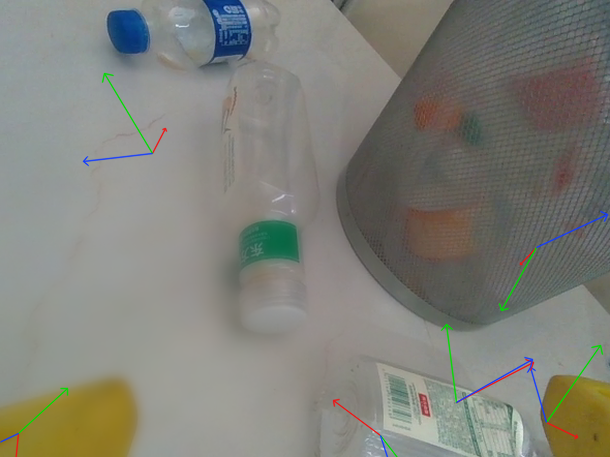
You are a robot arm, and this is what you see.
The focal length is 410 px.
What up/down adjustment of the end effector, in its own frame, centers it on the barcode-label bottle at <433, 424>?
down by 10.1 centimeters

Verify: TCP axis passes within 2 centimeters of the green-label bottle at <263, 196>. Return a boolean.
false

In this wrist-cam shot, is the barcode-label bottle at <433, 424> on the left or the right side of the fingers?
right

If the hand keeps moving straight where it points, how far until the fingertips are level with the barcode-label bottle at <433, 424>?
approx. 8.0 centimeters

